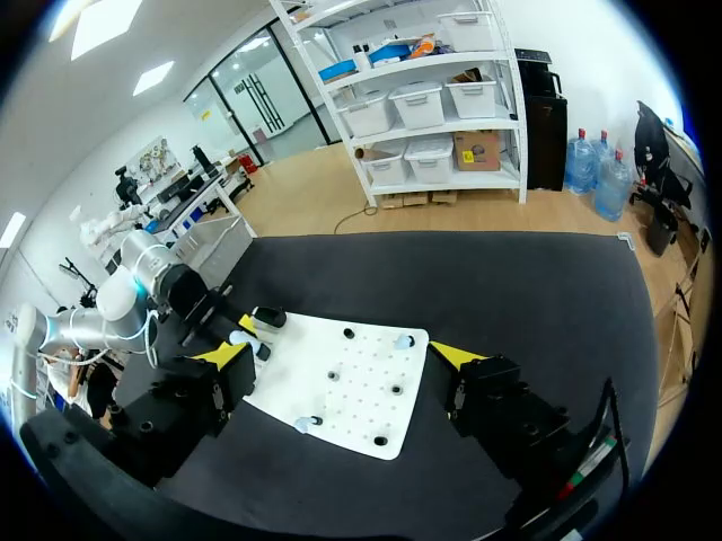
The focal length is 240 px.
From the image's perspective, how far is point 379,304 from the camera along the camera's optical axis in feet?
1.06

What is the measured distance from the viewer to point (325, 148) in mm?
3366

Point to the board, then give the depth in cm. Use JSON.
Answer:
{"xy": [350, 389], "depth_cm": 25.1}

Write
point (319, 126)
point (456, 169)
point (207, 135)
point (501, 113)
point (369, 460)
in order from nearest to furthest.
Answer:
point (369, 460) → point (501, 113) → point (456, 169) → point (319, 126) → point (207, 135)

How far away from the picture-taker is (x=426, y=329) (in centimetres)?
27.1

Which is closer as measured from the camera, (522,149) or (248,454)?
(248,454)

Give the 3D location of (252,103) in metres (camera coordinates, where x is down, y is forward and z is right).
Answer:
(-2.657, 3.074, -1.572)

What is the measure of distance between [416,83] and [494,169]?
77.7 cm

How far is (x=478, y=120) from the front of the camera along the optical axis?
40.59 inches

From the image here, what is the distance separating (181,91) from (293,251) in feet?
16.45

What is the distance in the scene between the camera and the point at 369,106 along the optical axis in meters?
1.18

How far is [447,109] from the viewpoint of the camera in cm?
120.4

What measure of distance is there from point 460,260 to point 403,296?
0.10m

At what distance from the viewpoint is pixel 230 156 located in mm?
3921

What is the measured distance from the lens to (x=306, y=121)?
321.8 centimetres

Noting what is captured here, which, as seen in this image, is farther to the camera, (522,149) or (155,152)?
(155,152)

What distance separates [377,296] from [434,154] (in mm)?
1299

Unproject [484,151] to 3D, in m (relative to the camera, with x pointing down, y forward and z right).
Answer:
(-0.731, 1.249, 0.898)
